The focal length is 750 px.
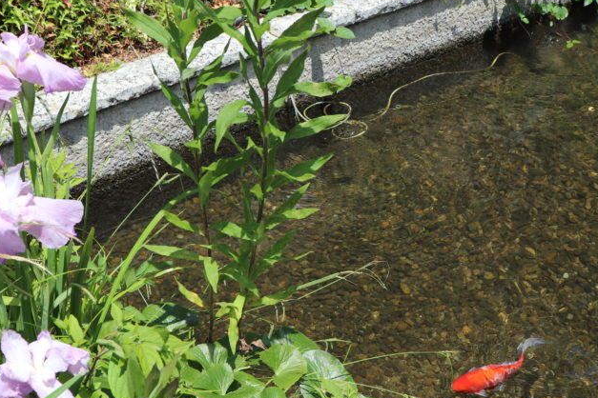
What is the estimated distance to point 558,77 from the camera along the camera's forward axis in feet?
16.6

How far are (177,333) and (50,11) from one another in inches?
112

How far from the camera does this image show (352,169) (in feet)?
13.7

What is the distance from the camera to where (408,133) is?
4486mm

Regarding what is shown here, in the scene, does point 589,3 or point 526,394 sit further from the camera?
point 589,3

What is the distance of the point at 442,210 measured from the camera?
3.80m

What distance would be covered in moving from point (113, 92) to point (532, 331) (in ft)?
7.85

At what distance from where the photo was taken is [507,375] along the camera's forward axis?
9.33 ft

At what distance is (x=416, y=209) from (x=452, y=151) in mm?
633

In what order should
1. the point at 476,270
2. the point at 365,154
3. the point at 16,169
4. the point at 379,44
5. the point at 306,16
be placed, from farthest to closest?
the point at 379,44, the point at 365,154, the point at 476,270, the point at 306,16, the point at 16,169

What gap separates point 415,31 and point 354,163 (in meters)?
1.46

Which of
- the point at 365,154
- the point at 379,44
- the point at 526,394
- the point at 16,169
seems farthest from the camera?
the point at 379,44

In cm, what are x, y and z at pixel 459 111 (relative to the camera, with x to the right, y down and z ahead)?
(101, -55, 470)

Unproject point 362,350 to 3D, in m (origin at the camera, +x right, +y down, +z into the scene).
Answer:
(0.26, 0.62, 3.01)

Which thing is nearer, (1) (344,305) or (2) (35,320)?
(2) (35,320)

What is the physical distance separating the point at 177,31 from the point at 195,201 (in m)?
2.17

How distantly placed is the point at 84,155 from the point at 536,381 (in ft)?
8.26

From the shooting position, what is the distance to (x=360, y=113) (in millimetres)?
4746

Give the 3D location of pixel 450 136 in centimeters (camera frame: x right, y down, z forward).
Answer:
(90, -37, 443)

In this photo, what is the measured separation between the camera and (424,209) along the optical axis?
3.82 metres

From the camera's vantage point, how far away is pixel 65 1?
14.6 ft

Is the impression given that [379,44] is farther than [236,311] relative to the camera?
Yes

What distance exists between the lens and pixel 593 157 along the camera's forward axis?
13.7 ft
